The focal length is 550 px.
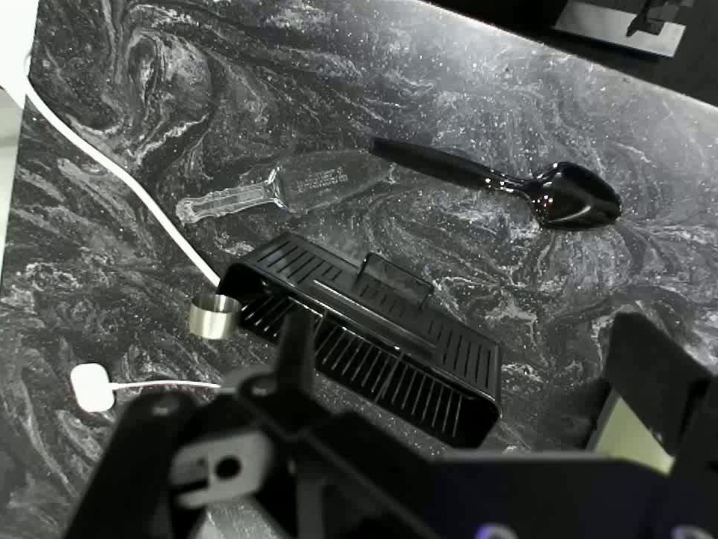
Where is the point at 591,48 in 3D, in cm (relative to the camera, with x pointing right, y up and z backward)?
(50.6, 48.2, -120.2)

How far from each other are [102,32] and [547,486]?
1.988 ft

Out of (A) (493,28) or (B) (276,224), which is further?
(B) (276,224)

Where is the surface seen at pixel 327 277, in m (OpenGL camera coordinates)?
(-0.029, -0.007, -0.504)

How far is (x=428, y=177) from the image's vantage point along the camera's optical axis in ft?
1.70

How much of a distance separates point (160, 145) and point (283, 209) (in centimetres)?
14.6

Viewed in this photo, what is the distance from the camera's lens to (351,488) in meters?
0.08

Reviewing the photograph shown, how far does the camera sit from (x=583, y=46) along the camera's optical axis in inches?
47.33

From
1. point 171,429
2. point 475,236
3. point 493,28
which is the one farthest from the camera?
point 475,236

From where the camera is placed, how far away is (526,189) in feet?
1.61

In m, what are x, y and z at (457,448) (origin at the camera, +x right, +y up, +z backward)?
(0.086, -0.157, -0.482)

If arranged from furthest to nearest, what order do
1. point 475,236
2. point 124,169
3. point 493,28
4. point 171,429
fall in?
point 124,169
point 475,236
point 493,28
point 171,429

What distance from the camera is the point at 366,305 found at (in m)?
0.47

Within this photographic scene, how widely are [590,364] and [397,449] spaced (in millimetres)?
500

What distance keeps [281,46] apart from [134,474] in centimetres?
48.9

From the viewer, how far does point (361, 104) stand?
0.51 meters

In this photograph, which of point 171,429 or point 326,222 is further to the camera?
point 326,222

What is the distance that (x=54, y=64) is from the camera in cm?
57.0

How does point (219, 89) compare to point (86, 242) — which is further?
point (86, 242)

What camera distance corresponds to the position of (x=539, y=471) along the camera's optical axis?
0.09 m

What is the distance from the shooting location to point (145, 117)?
1.847 ft

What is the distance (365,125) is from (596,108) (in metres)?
0.20

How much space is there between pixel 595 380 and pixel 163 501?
0.53 meters
